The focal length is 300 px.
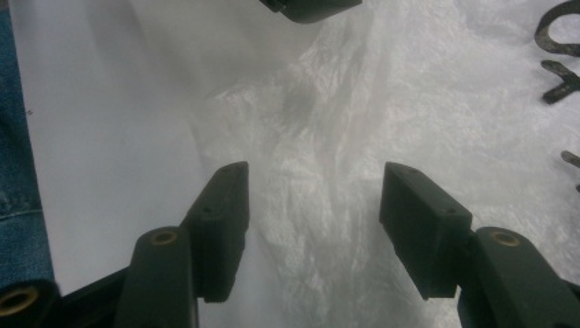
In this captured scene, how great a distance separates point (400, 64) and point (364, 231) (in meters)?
0.08

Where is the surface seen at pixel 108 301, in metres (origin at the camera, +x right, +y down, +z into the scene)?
(-0.037, 0.028, 0.061)

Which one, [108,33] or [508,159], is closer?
[508,159]

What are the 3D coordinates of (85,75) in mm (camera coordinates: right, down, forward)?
(-107, -47, 155)

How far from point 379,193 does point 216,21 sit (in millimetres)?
126

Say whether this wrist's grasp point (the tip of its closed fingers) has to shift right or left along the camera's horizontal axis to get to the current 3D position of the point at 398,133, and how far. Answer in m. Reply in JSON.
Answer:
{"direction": "right", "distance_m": 0.039}

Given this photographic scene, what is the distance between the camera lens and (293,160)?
0.425 ft

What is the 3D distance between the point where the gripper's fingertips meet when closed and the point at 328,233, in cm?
2.0

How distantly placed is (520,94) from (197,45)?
15.8 cm

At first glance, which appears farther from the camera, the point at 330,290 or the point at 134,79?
the point at 134,79

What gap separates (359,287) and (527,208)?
0.239 feet

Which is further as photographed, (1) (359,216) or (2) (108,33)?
(2) (108,33)

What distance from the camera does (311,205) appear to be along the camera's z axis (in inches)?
4.80

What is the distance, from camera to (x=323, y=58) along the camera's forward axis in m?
0.15

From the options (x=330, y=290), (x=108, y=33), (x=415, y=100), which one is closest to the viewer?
(x=330, y=290)

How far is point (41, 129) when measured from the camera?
0.14 m

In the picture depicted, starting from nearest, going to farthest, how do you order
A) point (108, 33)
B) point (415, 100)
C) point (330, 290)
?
point (330, 290) < point (415, 100) < point (108, 33)

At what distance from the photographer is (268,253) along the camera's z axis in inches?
4.58

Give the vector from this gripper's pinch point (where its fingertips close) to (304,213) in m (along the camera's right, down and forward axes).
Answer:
(-0.003, 0.011, 0.009)

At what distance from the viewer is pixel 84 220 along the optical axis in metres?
0.13

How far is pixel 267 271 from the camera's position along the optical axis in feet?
0.37

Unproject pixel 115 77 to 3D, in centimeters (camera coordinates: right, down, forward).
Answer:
(-9.0, -4.6, 15.3)

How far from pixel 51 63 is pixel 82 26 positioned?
28 mm

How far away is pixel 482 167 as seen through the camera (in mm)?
122

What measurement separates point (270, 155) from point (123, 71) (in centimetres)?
9.3

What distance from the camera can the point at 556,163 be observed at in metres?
0.12

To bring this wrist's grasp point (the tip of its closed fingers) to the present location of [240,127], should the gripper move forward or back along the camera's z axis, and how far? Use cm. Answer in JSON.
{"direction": "forward", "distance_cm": 2.5}
